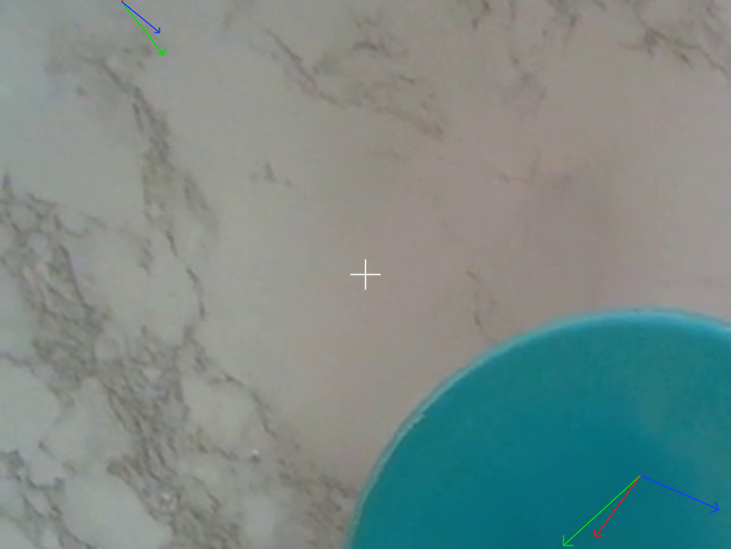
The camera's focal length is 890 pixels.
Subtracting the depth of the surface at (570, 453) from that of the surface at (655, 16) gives 20.2 cm.
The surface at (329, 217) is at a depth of 32.2 cm.
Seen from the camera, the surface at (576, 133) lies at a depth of 31.9 cm.
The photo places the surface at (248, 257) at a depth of 32.1 cm.
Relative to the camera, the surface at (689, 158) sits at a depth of 31.0 cm.
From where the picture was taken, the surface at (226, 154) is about 33.6 cm away.
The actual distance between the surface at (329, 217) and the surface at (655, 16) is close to 14.3 cm.
